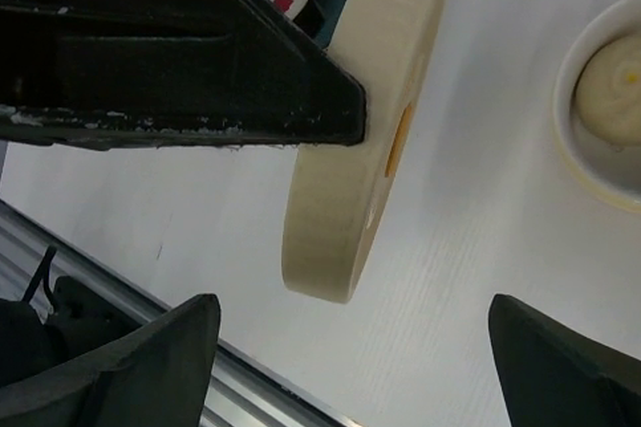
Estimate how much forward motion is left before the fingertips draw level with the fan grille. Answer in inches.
Not in the image.
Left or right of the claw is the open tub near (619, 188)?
Right.
